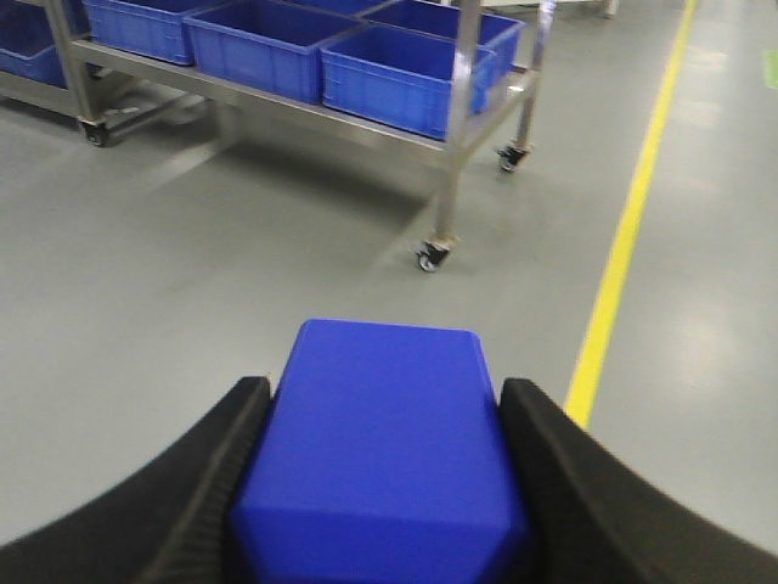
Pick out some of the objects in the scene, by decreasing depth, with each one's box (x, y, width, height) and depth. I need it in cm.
1. metal shelf cart: [0, 0, 181, 147]; 218.0 cm
2. metal shelf cart: [13, 0, 544, 273]; 217.9 cm
3. blue plastic bin: [84, 0, 140, 66]; 190.7 cm
4. blue plastic bin: [186, 1, 174, 102]; 170.8 cm
5. blue plastic bin: [322, 27, 173, 112]; 160.6 cm

